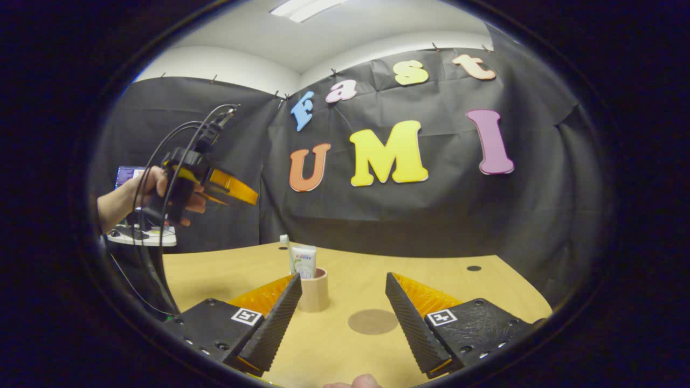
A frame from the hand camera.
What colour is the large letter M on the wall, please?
Yellow

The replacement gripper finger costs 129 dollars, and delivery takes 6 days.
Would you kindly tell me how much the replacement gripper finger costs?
129 dollars

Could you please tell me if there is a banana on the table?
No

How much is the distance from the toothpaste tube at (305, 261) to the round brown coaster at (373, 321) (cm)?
About 19.3 cm apart.

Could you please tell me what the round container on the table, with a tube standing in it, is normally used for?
Holding drinks or small items

